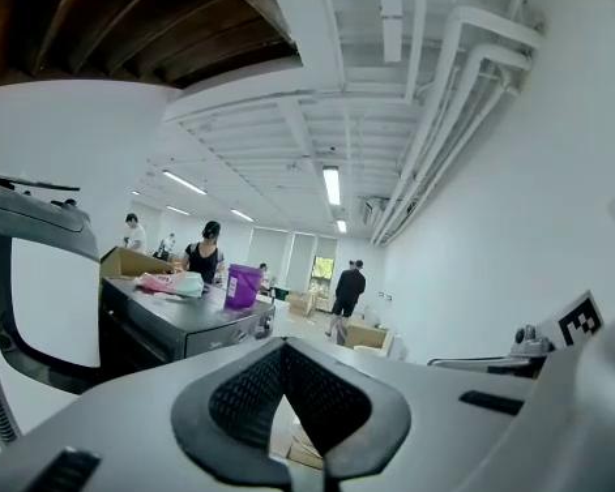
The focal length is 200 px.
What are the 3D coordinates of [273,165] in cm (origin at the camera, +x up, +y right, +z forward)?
(133.6, -53.8, 306.8)

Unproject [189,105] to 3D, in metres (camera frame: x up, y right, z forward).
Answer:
(1.394, -1.107, 1.467)

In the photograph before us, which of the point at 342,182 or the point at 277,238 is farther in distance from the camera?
the point at 277,238

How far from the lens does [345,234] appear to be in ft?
16.776

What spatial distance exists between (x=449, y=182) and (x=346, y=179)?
152.8 cm

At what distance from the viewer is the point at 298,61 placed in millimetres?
1094

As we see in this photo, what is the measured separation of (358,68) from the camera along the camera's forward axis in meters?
1.066

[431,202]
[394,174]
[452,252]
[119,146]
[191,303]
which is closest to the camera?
[191,303]

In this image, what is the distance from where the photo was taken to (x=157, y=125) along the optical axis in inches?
53.27

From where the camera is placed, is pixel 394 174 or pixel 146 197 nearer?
pixel 394 174

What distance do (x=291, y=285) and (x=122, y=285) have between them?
14.349ft

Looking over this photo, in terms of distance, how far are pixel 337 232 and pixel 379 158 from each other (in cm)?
270.9

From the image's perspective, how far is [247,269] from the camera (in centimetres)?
81.3

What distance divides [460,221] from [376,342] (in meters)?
1.971

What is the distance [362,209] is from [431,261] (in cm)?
224.5

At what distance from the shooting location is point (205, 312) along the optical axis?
57.8 cm

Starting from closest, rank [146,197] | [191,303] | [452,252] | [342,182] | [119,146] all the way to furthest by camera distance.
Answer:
[191,303] → [119,146] → [452,252] → [342,182] → [146,197]

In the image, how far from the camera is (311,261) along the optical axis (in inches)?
190.29

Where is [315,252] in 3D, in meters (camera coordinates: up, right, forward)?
(-0.162, 0.194, 4.870)

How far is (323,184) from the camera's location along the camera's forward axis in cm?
315.8

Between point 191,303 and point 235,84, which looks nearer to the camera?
point 191,303

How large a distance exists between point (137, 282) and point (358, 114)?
2186 mm

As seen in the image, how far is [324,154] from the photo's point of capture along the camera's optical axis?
2.551 metres
